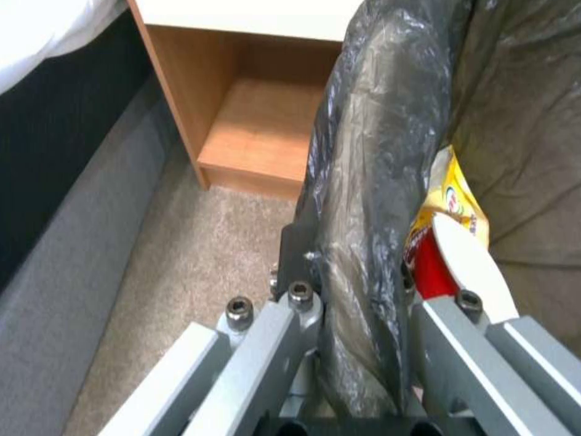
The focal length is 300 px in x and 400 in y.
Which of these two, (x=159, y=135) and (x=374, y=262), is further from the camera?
(x=159, y=135)

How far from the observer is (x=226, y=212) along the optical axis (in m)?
0.601

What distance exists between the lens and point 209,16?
0.372 m

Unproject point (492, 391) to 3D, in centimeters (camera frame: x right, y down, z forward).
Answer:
(4.3, 2.8, 6.4)

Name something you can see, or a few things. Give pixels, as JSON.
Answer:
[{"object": "red-white wrapper", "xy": [446, 260]}]

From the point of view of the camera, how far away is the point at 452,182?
0.235 m

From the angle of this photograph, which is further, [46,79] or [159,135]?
[159,135]

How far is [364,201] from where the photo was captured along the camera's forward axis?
96 mm

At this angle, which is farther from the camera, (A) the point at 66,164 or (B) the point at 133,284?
(B) the point at 133,284

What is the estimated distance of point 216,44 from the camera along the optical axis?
590mm

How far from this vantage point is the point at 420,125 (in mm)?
104

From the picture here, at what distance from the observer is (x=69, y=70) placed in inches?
14.79

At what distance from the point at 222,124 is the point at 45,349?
39.8 cm

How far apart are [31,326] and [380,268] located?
0.472 metres

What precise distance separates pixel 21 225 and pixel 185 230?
0.859ft

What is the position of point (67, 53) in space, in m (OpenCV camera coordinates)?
(-0.273, -0.151, 0.367)

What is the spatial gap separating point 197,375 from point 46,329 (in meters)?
0.456

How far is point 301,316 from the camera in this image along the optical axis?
9.7 centimetres
